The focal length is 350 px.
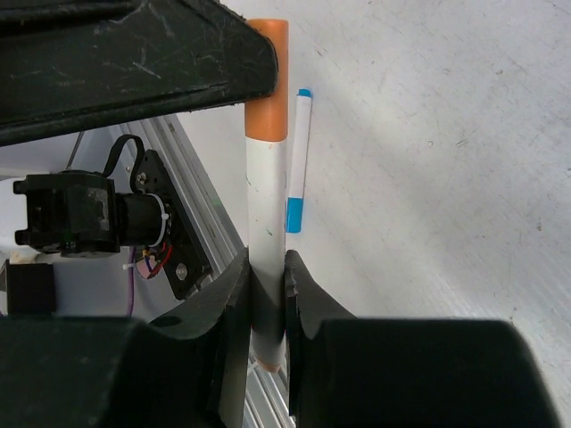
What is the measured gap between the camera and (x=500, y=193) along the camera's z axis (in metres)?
0.207

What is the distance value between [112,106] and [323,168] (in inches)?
8.75

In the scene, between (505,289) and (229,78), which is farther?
(505,289)

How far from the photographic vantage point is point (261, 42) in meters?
0.083

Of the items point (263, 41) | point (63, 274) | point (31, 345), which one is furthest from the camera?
point (63, 274)

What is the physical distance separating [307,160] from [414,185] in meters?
0.096

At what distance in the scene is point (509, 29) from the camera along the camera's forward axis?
205mm

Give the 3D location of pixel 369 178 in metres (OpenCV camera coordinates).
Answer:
(0.063, -0.030, 0.263)

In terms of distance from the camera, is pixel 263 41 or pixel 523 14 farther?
pixel 523 14

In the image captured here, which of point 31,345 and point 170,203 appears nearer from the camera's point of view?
point 31,345

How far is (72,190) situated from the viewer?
0.325 metres

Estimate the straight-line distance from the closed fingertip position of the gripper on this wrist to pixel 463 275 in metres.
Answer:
0.139

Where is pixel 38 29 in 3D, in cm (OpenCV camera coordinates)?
(-5.3, -4.1, 7.4)

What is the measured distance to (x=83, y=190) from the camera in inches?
13.01

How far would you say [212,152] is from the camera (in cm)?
38.5

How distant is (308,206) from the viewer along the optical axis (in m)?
0.300

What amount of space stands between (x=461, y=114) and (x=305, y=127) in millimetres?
122

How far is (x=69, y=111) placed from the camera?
79 millimetres

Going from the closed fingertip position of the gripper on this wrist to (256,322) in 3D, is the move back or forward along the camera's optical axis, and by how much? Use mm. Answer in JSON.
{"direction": "back", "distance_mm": 26}

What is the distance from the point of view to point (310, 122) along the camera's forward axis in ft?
0.981

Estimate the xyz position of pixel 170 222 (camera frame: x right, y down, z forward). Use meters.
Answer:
(-0.138, 0.004, 0.420)

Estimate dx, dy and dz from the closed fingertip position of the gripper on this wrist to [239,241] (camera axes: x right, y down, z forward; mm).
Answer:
(-41, 6, 210)

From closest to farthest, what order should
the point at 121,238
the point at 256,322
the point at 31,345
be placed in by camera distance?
the point at 31,345
the point at 256,322
the point at 121,238

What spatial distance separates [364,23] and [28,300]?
747mm

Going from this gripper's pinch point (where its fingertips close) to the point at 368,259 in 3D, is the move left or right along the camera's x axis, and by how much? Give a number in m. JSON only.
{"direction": "right", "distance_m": 0.068}

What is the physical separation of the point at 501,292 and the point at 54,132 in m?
0.230

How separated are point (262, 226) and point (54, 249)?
0.303 metres
